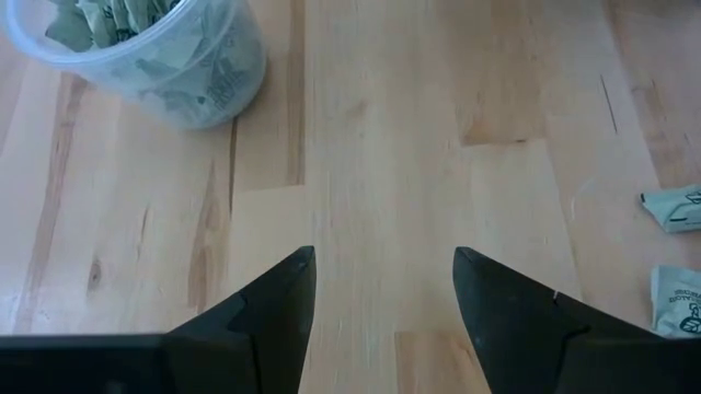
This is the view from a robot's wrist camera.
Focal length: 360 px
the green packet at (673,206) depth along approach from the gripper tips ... 5 centimeters
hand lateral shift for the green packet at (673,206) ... 14 centimeters right
